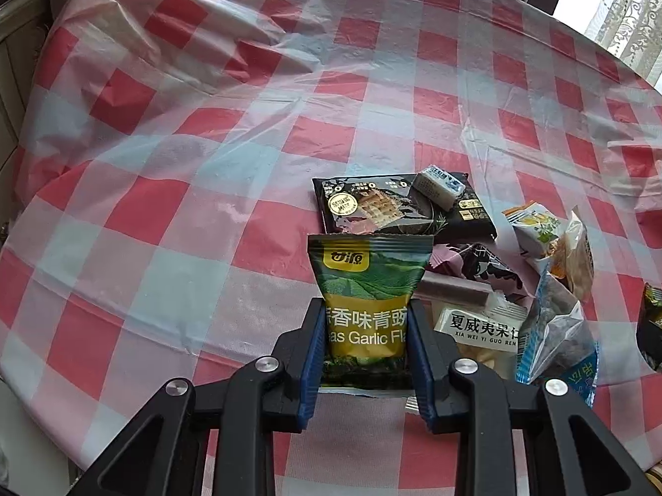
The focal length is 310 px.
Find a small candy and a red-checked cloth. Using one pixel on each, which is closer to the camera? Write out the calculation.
Small candy: at (439, 186), depth ≈ 20.6 cm
Red-checked cloth: at (199, 83), depth ≈ 27.3 cm
Compare the depths: 20.6 < 27.3
Answer: small candy
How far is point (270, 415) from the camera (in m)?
0.064
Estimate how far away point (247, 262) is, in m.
0.177
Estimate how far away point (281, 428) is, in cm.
6.4
